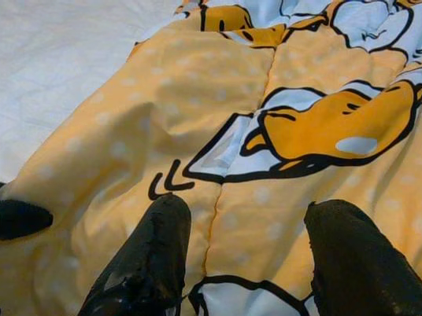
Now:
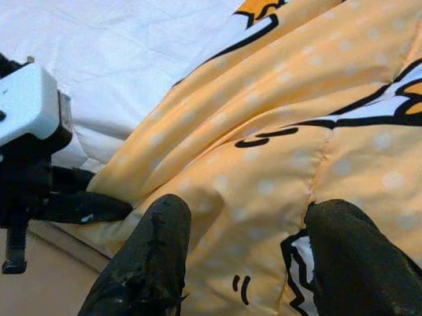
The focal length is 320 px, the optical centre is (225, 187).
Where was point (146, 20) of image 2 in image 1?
[20, 96]
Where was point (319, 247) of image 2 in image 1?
on the gripper
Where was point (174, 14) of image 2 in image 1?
[49, 88]
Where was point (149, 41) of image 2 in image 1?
[24, 117]
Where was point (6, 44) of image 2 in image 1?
out of view
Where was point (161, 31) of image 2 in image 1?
[36, 106]
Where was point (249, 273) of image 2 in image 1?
out of view
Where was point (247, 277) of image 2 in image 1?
out of view
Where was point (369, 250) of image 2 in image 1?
on the gripper
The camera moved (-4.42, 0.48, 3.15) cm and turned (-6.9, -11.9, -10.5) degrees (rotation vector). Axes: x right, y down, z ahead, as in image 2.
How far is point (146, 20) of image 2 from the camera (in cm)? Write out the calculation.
Same point in image 1: (20, 96)
Lens distortion: small
Corrected for the turn = (20, 96) rotated by (6.9, 11.9, 10.5) degrees = (118, 35)
Disparity in x = 118 − 146 = -28 px
Pixels from centre = 118 − 225 = -107 px
Depth = (focal length × move right − pixels from centre × move ahead) / disparity = (320 × (-4.42) − (-107) × 3.15) / (-28) = (-1414.4 − (-337.05)) / (-28) = -1077.35 / (-28) = 38.5 cm
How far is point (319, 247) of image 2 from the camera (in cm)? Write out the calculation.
Same point in image 1: it moves with the camera, so can't triangulate
Depth ≈ 9.4 cm
